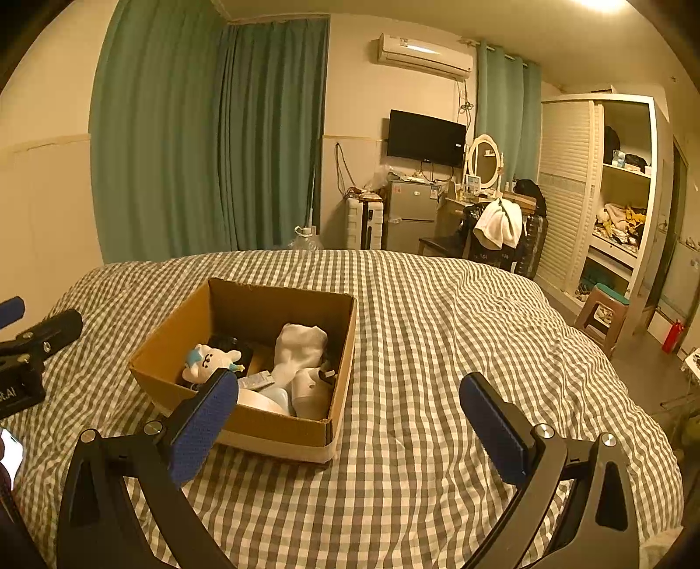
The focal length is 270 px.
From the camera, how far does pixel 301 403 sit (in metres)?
0.27

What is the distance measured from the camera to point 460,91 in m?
1.88

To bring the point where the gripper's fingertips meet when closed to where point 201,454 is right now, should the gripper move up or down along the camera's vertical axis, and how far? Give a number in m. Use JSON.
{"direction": "down", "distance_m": 0.018}

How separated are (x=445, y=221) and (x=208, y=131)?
7.177 ft

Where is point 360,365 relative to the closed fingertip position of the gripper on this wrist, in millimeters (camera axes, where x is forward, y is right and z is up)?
(246, 14, -66)

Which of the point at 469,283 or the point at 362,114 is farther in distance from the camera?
the point at 362,114

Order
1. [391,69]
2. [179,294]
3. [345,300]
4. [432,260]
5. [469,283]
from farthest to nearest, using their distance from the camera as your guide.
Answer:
[391,69]
[432,260]
[469,283]
[179,294]
[345,300]

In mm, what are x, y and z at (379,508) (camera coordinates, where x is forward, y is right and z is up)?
(201, 29, -209)

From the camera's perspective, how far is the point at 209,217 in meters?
1.94

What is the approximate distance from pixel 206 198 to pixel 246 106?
93.8cm

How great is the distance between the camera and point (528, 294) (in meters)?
0.66

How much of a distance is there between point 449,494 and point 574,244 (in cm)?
264.2

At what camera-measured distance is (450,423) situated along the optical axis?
298 millimetres

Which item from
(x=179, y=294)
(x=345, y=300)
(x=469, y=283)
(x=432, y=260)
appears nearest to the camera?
(x=345, y=300)

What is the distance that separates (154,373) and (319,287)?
0.36 meters

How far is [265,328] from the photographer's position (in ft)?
1.24

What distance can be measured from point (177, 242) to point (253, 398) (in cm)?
165.3

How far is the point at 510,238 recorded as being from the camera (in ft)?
4.00

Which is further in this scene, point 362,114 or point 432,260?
point 362,114

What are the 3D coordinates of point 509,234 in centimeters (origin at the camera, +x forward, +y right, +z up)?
(121.9, 84.4, 31.1)

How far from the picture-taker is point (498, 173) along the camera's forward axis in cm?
215.8

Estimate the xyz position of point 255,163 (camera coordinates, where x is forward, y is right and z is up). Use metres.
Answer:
(2.119, -0.847, 1.170)

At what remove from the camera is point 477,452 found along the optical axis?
0.26 meters

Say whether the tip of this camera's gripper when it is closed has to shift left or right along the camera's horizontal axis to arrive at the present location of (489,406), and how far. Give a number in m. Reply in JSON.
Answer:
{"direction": "right", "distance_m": 0.049}

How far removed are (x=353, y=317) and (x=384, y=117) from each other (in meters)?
2.32

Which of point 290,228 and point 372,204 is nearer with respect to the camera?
point 372,204

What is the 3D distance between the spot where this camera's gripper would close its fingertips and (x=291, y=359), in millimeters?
209
